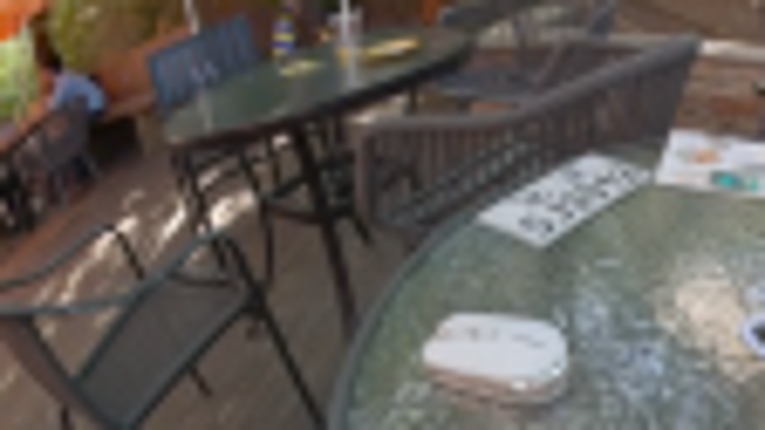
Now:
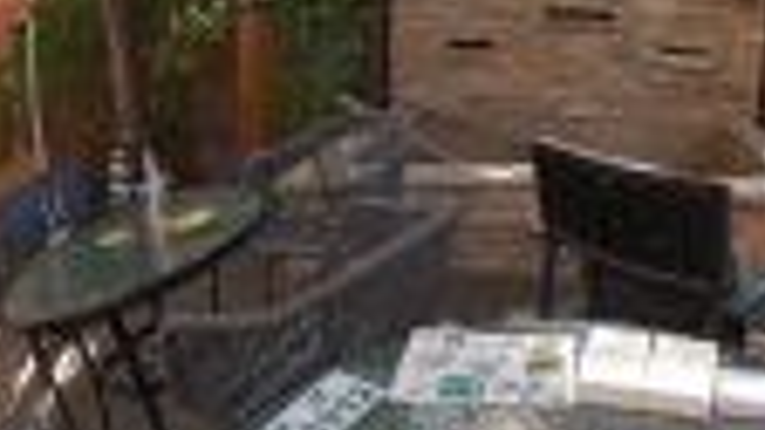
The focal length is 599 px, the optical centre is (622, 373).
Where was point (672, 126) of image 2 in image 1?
out of view
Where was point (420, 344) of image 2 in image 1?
[681, 141]
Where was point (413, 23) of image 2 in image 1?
out of view
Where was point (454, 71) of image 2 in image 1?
out of view
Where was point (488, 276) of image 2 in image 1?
hidden
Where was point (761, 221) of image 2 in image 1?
out of view
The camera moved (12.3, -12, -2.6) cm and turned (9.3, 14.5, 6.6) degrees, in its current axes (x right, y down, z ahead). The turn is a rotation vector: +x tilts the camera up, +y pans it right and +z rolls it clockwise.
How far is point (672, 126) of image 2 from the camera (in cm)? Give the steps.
In image 1: out of view, so can't triangulate
Estimated depth ≈ 395.9 cm
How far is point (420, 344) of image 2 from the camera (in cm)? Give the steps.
In image 1: (681, 141)
Lens distortion: too large to triangulate
Estimated depth ≈ 72.1 cm
